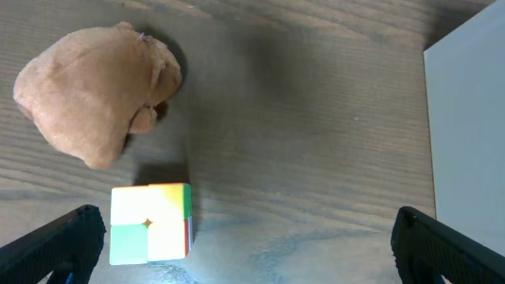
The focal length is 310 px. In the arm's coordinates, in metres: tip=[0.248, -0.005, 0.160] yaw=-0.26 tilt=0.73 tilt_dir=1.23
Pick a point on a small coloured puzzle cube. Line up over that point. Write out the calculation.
Small coloured puzzle cube: at (151, 221)
Going straight down, the gripper lands at: (226, 208)
Gap right in the picture ≈ -0.051 m
Gap up in the picture ≈ -0.007 m
Picture right, in the arm's axes = (cos(yaw), sin(yaw)) = (cos(-0.26), sin(-0.26)) = (0.966, -0.257)
Picture up, in the arm's axes = (-sin(yaw), cos(yaw)) = (0.257, 0.966)
Move = gap right · picture right + gap up · picture up = -0.051 · (0.966, -0.257) + (-0.007) · (0.257, 0.966) = (-0.051, 0.006) m
Goal = tip + move = (0.248, -0.005) + (-0.051, 0.006) = (0.197, 0.001) m
Distance to move = √((-0.051)² + 0.006²) = 0.051 m
Lined up to begin with (within 0.02 m)? 0.051 ≥ 0.02, so no
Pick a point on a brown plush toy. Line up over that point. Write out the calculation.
Brown plush toy: at (91, 88)
Going straight down, the gripper lands at: (226, 208)
Gap right in the picture ≈ -0.090 m
Gap up in the picture ≈ 0.073 m
Picture right, in the arm's axes = (cos(yaw), sin(yaw)) = (cos(-0.26), sin(-0.26)) = (0.966, -0.257)
Picture up, in the arm's axes = (-sin(yaw), cos(yaw)) = (0.257, 0.966)
Move = gap right · picture right + gap up · picture up = -0.090 · (0.966, -0.257) + 0.073 · (0.257, 0.966) = (-0.068, 0.094) m
Goal = tip + move = (0.248, -0.005) + (-0.068, 0.094) = (0.180, 0.089) m
Distance to move = √((-0.068)² + 0.094²) = 0.116 m
Lined up to begin with (within 0.02 m)? 0.116 ≥ 0.02, so no
